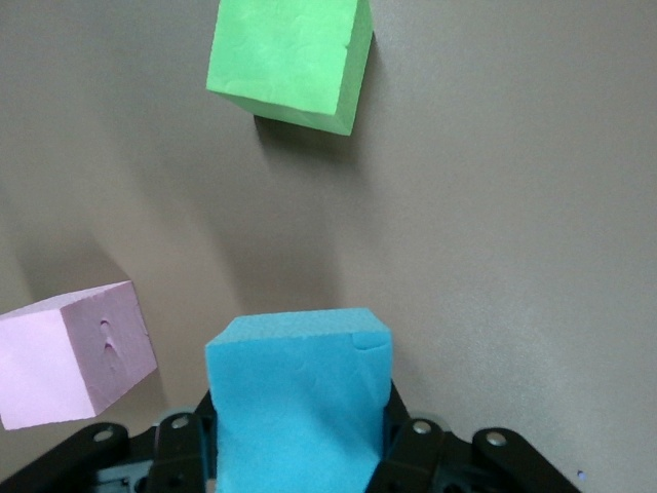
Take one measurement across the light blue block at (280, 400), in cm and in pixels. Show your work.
Actual size ≈ 5.5 cm
Edges: (213, 400), (387, 400)
Apparent size = 387 − 213 = 174 px
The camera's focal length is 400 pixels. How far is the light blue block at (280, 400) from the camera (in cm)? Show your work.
Depth = focal length × actual size / apparent size = 400 × 5.5 / 174 = 12.6 cm
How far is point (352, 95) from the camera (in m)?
0.202
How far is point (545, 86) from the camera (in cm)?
21.1
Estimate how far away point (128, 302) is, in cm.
25.5
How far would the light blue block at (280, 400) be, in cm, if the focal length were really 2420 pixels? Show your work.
Depth = focal length × actual size / apparent size = 2420 × 5.5 / 174 = 76.5 cm
